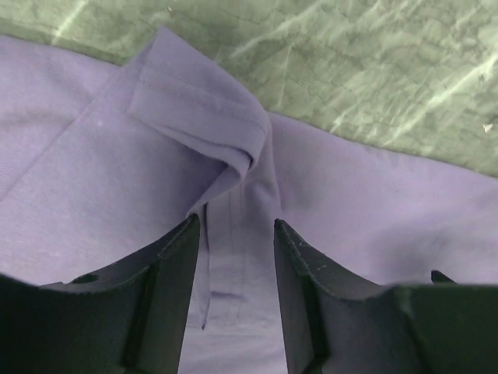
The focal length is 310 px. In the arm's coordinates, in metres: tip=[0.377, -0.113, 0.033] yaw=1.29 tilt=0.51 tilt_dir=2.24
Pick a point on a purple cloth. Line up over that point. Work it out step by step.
Purple cloth: pixel (113, 151)
Spot straight below the gripper: (228, 211)
Offset right in the image ≈ -0.050 m
Offset up in the image ≈ 0.039 m
Image right, in the arm's axes = (cos(yaw), sin(yaw)) = (cos(1.29), sin(1.29)) = (0.277, 0.961)
Image up, in the arm's axes = (-sin(yaw), cos(yaw)) = (-0.961, 0.277)
Move = offset right × image right + offset up × image up = -0.050 × (0.277, 0.961) + 0.039 × (-0.961, 0.277) = (-0.051, -0.037) m
Target = tip + move = (0.377, -0.113) + (-0.051, -0.037) = (0.326, -0.150) m
Length of the move = √((-0.051)² + (-0.037)²) = 0.063 m
Lined up already (within 0.02 m)? 0.063 ≥ 0.02, so no
